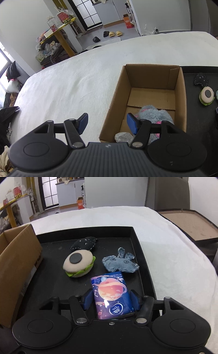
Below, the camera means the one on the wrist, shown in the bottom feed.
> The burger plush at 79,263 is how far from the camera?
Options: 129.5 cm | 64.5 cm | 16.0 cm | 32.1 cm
16.0 cm
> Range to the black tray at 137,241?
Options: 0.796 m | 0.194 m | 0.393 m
0.194 m
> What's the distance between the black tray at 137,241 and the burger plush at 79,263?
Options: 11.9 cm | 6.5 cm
11.9 cm
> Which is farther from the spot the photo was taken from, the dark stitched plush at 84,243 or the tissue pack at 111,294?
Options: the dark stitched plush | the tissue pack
the dark stitched plush
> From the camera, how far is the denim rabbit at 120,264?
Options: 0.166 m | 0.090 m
0.166 m
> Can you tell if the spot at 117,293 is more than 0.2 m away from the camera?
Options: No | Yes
No
